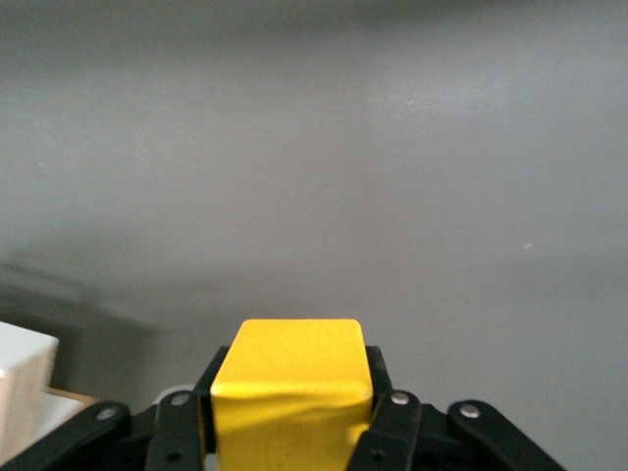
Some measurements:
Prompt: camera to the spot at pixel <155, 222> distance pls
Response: Close to 539 millimetres.

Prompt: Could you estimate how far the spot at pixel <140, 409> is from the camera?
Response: Maybe 604 millimetres.

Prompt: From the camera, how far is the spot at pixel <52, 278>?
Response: 562 millimetres.

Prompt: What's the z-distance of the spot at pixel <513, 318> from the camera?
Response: Maybe 553 millimetres.

